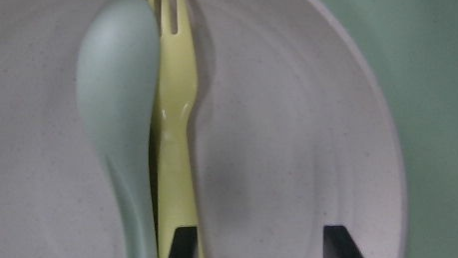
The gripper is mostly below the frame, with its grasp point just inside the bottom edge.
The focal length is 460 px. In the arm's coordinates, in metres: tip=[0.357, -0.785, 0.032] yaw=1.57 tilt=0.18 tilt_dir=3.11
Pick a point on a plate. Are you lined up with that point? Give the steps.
Plate: pixel (14, 229)
Going straight down, the gripper lands at: (255, 234)
Error right in the picture ≈ -0.098 m
Error up in the picture ≈ 0.004 m
Picture right, in the arm's axes = (cos(yaw), sin(yaw)) = (cos(1.57), sin(1.57)) = (0.001, 1.000)
Picture up, in the arm's axes = (-sin(yaw), cos(yaw)) = (-1.000, 0.001)
Move = error right × picture right + error up × picture up = -0.098 × (0.001, 1.000) + 0.004 × (-1.000, 0.001) = (-0.004, -0.098) m
Goal = tip + move = (0.357, -0.785) + (-0.004, -0.098) = (0.353, -0.883) m
Length of the move = √((-0.004)² + (-0.098)²) = 0.098 m
Lined up (within 0.02 m)? 0.098 ≥ 0.02, so no
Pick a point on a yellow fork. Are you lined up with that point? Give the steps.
Yellow fork: pixel (176, 97)
Going straight down, the gripper lands at: (255, 234)
Error right in the picture ≈ -0.030 m
Error up in the picture ≈ 0.056 m
Picture right, in the arm's axes = (cos(yaw), sin(yaw)) = (cos(1.57), sin(1.57)) = (0.001, 1.000)
Picture up, in the arm's axes = (-sin(yaw), cos(yaw)) = (-1.000, 0.001)
Move = error right × picture right + error up × picture up = -0.030 × (0.001, 1.000) + 0.056 × (-1.000, 0.001) = (-0.056, -0.030) m
Goal = tip + move = (0.357, -0.785) + (-0.056, -0.030) = (0.301, -0.815) m
Length of the move = √((-0.056)² + (-0.030)²) = 0.064 m
Lined up (within 0.02 m)? 0.064 ≥ 0.02, so no
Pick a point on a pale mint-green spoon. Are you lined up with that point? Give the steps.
Pale mint-green spoon: pixel (118, 62)
Going straight down, the gripper lands at: (255, 234)
Error right in the picture ≈ -0.051 m
Error up in the picture ≈ 0.069 m
Picture right, in the arm's axes = (cos(yaw), sin(yaw)) = (cos(1.57), sin(1.57)) = (0.001, 1.000)
Picture up, in the arm's axes = (-sin(yaw), cos(yaw)) = (-1.000, 0.001)
Move = error right × picture right + error up × picture up = -0.051 × (0.001, 1.000) + 0.069 × (-1.000, 0.001) = (-0.069, -0.051) m
Goal = tip + move = (0.357, -0.785) + (-0.069, -0.051) = (0.288, -0.836) m
Length of the move = √((-0.069)² + (-0.051)²) = 0.086 m
Lined up (within 0.02 m)? 0.086 ≥ 0.02, so no
